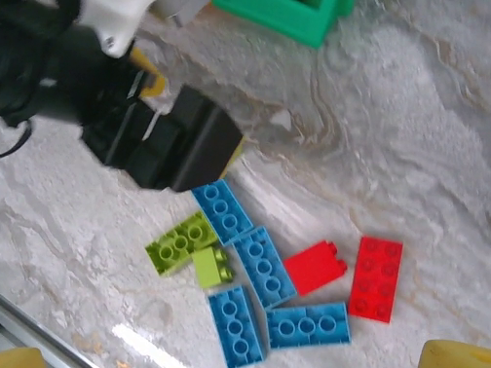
Held up as a printed transparency and seen from its printed side, which side of the red rectangular plastic brick at pixel (x=379, y=257) would the light blue brick at pixel (x=258, y=254) be on, left or right?
Options: left | right

left

Does moving the red rectangular plastic brick at pixel (x=379, y=257) leftward, as the camera sees it, eat into the gap between it and the small blue brick at pixel (x=230, y=222)?
Options: no | yes

yes

